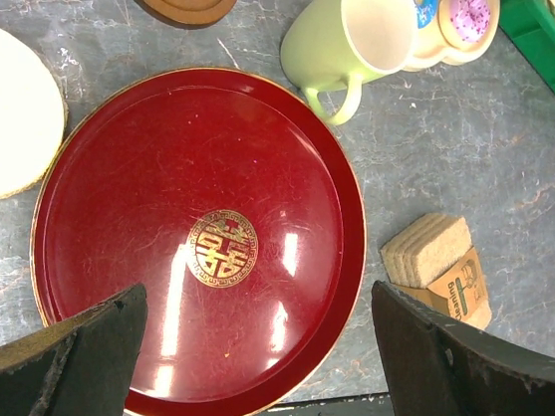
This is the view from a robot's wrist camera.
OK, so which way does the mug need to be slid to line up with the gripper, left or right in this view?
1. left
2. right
1.

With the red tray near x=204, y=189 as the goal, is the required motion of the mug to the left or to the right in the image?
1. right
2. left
2.

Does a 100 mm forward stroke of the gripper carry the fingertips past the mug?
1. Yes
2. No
2.

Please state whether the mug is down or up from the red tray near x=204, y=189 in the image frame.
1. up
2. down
1.

